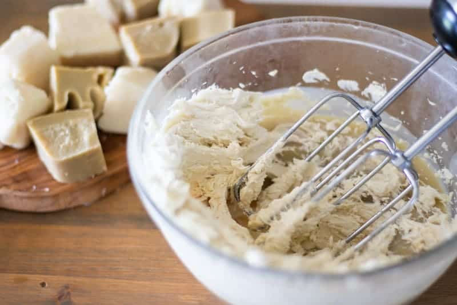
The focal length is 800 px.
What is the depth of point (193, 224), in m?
0.427
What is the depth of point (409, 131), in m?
0.530
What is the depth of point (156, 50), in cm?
62.1
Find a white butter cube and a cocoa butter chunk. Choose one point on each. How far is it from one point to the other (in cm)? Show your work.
White butter cube: pixel (83, 36), depth ≈ 62.8 cm
Cocoa butter chunk: pixel (68, 145), depth ≈ 55.6 cm
Gap in the image plane ≈ 8.6 cm
Depth gap = 62.8 - 55.6 = 7.2 cm
Straight-line distance = sqrt(gap in the image plane^2 + depth gap^2) = sqrt(8.6^2 + 7.2^2) = 11.2 cm
